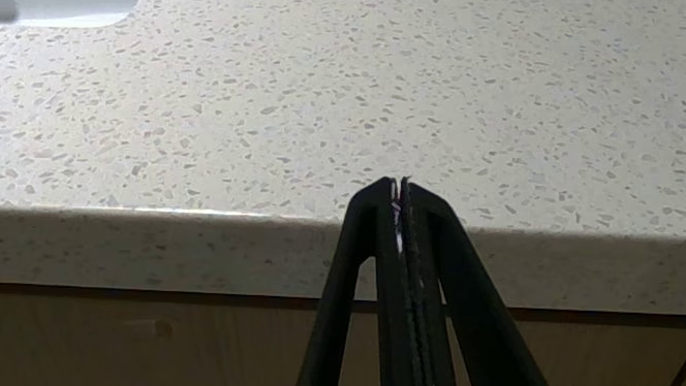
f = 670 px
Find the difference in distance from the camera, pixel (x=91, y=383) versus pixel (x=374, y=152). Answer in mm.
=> 55 mm
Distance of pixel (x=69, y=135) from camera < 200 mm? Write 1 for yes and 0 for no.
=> 0
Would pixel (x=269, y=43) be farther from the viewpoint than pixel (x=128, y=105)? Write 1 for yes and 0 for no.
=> 1
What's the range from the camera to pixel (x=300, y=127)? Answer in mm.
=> 260 mm
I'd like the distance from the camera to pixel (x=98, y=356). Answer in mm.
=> 290 mm
